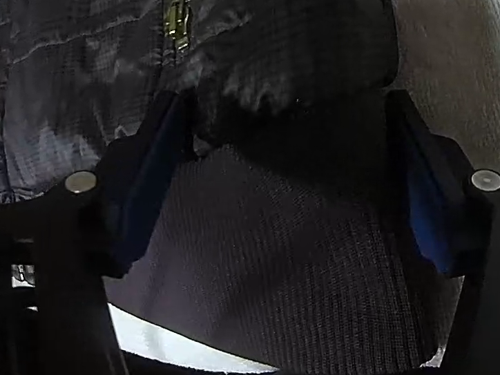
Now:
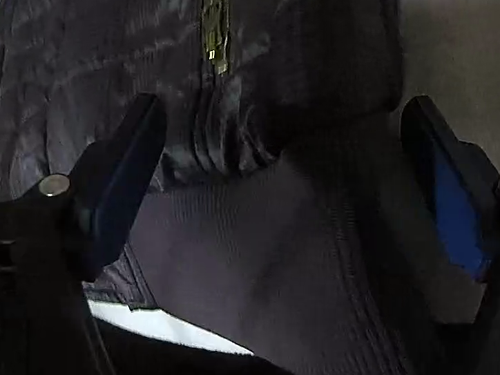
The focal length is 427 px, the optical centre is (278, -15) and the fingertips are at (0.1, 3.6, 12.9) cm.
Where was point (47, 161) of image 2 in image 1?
[2, 138]
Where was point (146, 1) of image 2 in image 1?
out of view
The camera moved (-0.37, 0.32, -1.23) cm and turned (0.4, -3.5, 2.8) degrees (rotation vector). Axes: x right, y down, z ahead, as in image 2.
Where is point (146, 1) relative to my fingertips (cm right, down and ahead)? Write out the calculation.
Match in image 1: out of view, so can't triangulate
Depth by eye ≈ 19.9 cm
Right of the camera ≈ -6.4 cm
Down from the camera ≈ 0.7 cm
Offset = (right, down, depth) - fingertips = (-6.4, 0.7, 19.9) - (0.1, 3.6, 12.9) = (-6.5, -2.9, 7.0) cm
Between the fingers? no
